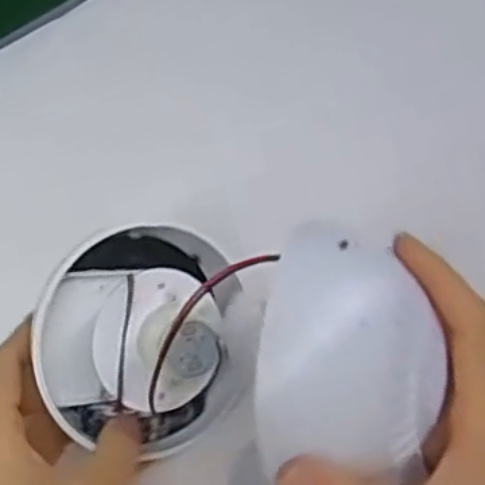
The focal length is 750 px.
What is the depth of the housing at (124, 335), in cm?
35.9
